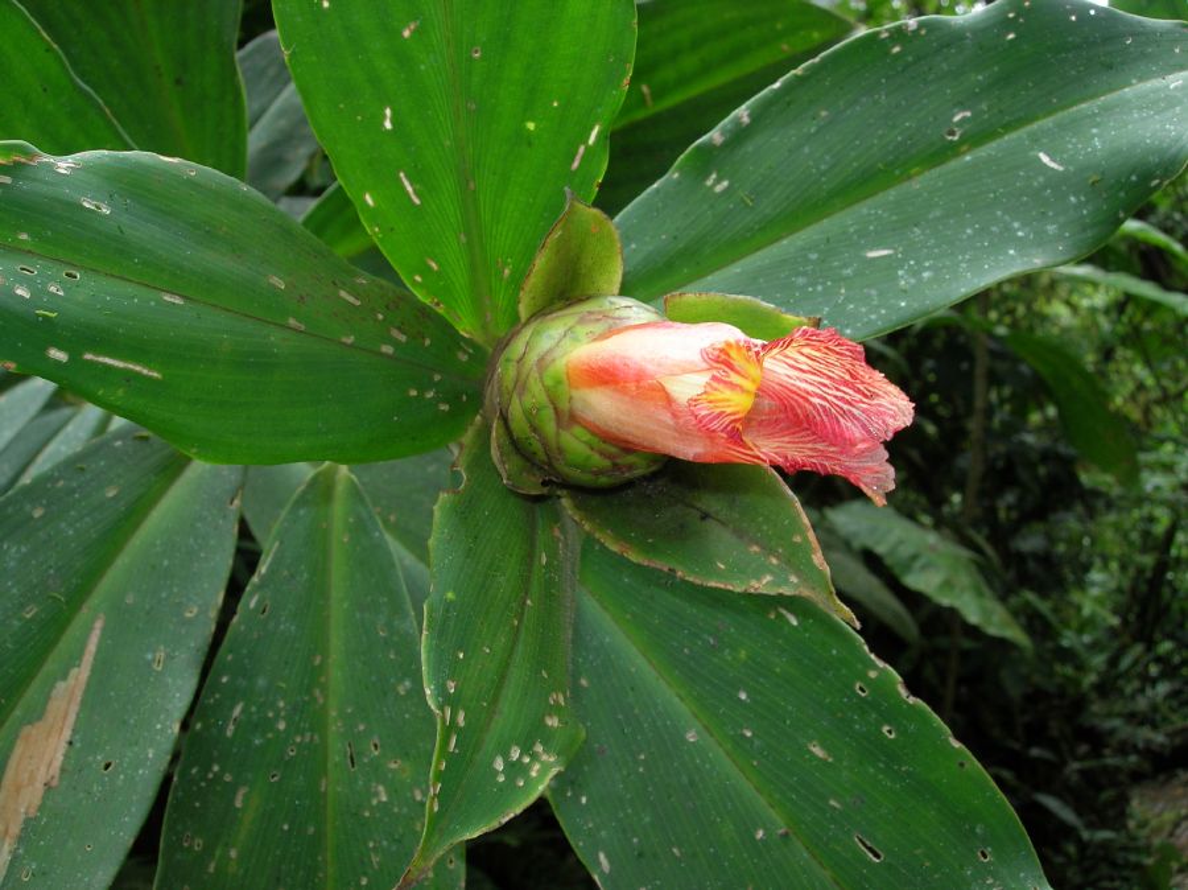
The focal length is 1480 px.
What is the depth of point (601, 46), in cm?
42.3
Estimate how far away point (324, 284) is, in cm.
40.9
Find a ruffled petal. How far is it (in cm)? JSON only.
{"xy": [826, 411], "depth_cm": 37.0}
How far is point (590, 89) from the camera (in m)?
0.427
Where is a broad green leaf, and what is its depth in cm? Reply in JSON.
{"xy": [494, 652], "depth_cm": 39.0}
